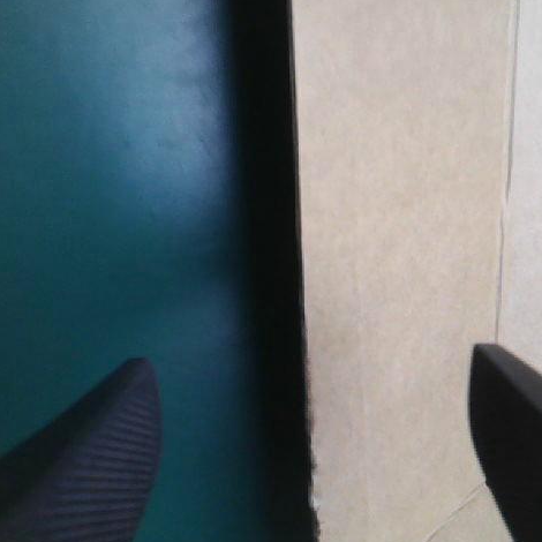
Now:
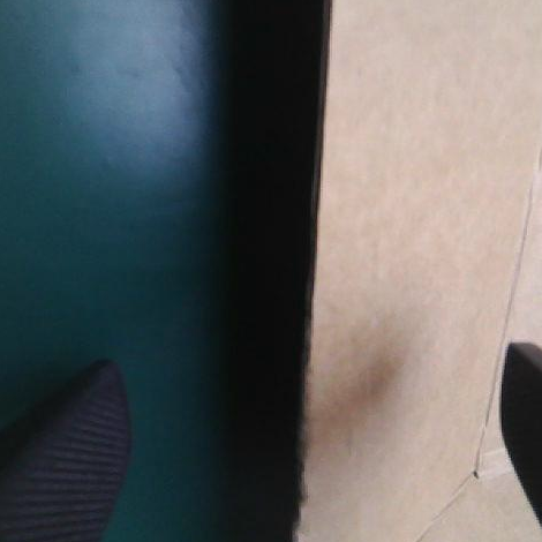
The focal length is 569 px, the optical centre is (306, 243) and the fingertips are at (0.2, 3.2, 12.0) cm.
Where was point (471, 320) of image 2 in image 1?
[455, 333]
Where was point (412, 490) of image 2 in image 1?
[417, 483]
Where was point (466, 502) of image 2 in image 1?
[477, 507]
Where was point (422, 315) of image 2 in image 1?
[404, 325]
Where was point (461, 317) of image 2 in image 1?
[444, 329]
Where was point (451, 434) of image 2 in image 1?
[452, 438]
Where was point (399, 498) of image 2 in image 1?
[405, 487]
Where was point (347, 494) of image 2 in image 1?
[353, 471]
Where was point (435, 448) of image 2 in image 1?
[436, 447]
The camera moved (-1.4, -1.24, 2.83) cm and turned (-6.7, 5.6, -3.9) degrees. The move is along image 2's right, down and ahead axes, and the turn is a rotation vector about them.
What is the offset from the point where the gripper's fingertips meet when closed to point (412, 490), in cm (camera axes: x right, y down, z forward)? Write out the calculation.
In image 1: (417, 483)
Lens distortion: small
With the camera's turn undone = (417, 483) rotated by (6.7, -5.6, 3.9) degrees = (343, 410)
Parallax in y = 410 − 490 = -80 px
Pixels from centre = 410 − 243 = 167 px
Depth = (focal length × move down − pixels from centre × move ahead) / parallax = (569 × (-1.24) − 167 × 2.83) / (-80) = (-705.56 − 472.61) / (-80) = -1178.17 / (-80) = 14.7 cm
Right of the camera = (x − centre x) × depth / focal length = (412 − 306) × 14.7 / 569 = 2.7 cm
Down from the camera = (y − centre y) × depth / focal length = (490 − 243) × 14.7 / 569 = 6.4 cm
Offset = (right, down, depth) − fingertips = (2.7, 6.4, 14.7) − (0.2, 3.2, 12.0) = (2.5, 3.2, 2.7) cm
Between the fingers? no
